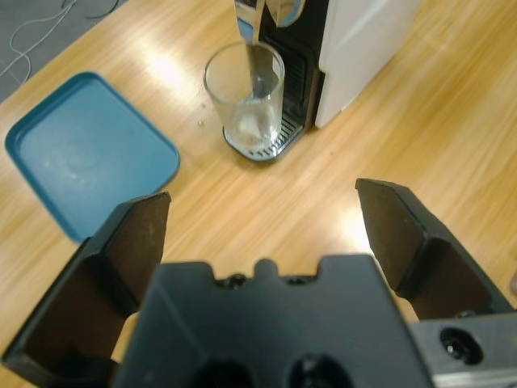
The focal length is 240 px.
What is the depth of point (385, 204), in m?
0.097
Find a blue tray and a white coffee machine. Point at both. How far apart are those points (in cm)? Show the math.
Blue tray: at (89, 153), depth ≈ 32.4 cm
White coffee machine: at (334, 44), depth ≈ 18.6 cm
Difference in the image plane ≈ 29.7 cm
Depth difference = 32.4 - 18.6 = 13.8 cm
Straight-line distance = sqrt(difference in the image plane^2 + depth difference^2) = sqrt(29.7^2 + 13.8^2) = 32.7 cm
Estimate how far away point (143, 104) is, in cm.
34.3
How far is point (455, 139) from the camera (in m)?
0.299
